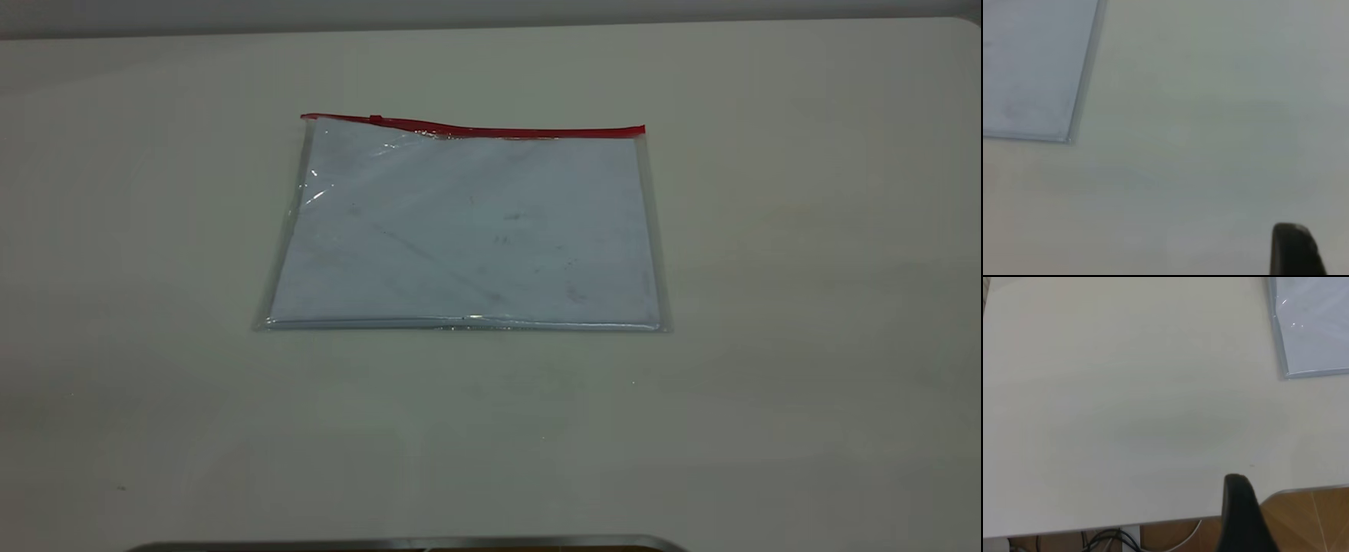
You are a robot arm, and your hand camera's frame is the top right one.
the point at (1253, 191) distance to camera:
0.505 meters.
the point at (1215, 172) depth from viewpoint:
0.515 meters.
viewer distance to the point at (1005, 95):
0.557 meters.
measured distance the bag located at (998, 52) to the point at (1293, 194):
0.353 meters.
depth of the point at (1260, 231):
0.486 meters.
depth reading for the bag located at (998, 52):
0.584 meters.
